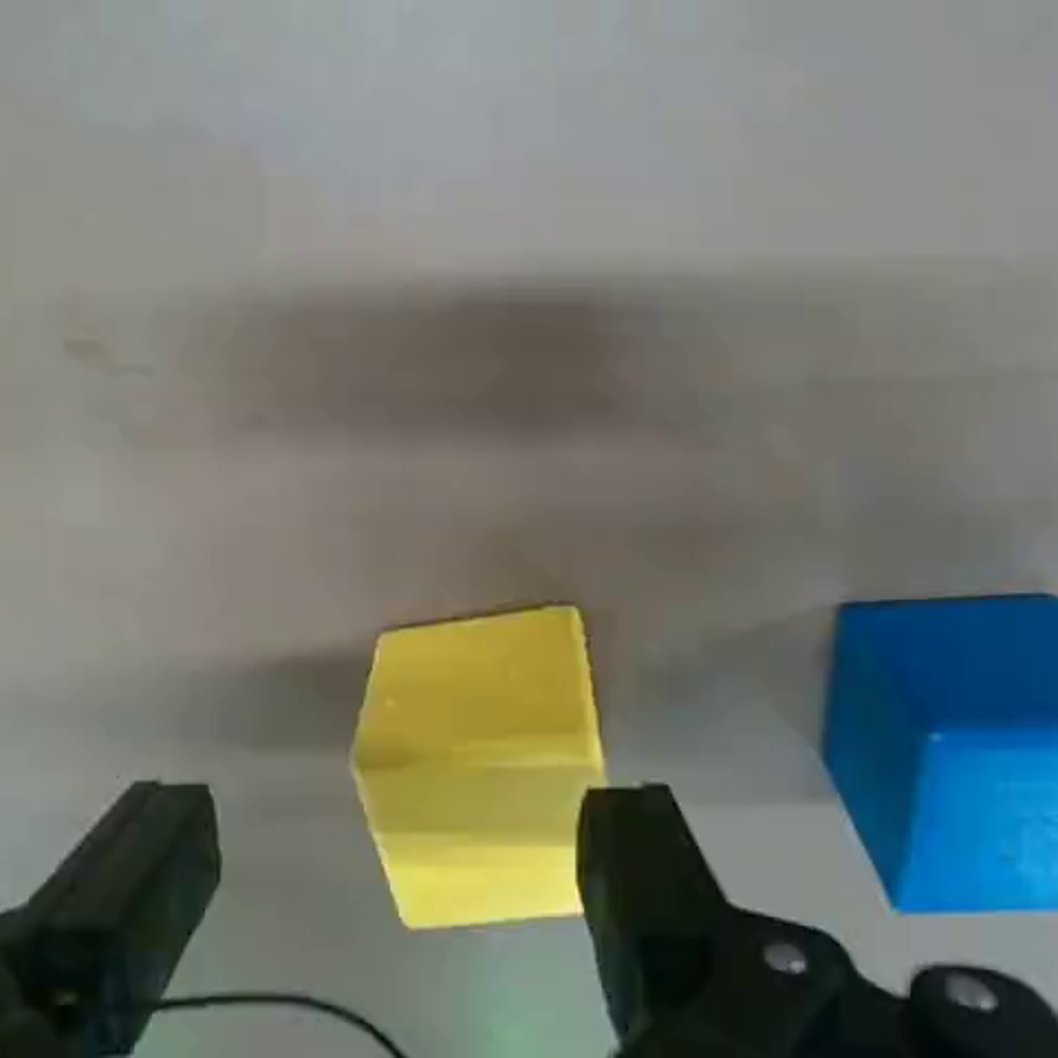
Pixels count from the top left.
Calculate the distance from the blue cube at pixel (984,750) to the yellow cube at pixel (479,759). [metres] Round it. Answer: 0.09 m.
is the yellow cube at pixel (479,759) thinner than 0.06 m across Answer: Yes.
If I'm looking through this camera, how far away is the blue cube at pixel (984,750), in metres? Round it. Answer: 0.16 m.
